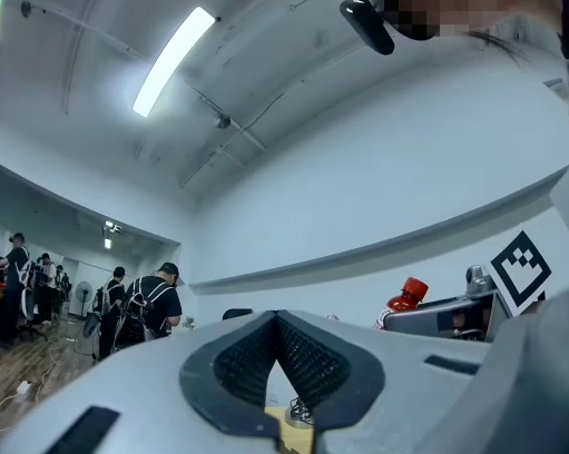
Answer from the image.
the bottle near x=406, y=293/the spot at x=306, y=201 farther from lens	The spot at x=306, y=201.
3D distance between the spot at x=170, y=86 and the bottle near x=406, y=293	2.5 m.
farther object (the spot at x=421, y=158 | the spot at x=238, y=99)	The spot at x=238, y=99.
direct distance the spot at x=180, y=273–the spot at x=306, y=201	2.1 m.
estimated depth of the spot at x=170, y=86	1.3 m.
farthest of the spot at x=301, y=275 and the spot at x=194, y=218	The spot at x=194, y=218.
camera depth of the spot at x=180, y=273	2.2 m.
direct distance the spot at x=194, y=218–the spot at x=301, y=275	2.3 m.
